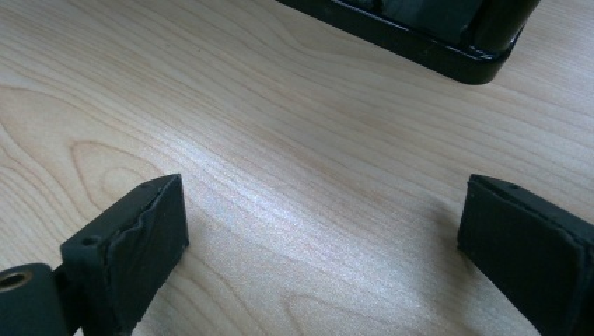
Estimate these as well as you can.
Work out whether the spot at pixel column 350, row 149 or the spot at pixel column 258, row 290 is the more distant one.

the spot at pixel column 350, row 149

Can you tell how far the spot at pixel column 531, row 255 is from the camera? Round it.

about 6 centimetres

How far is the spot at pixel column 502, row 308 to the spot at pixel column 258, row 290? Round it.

about 7 centimetres

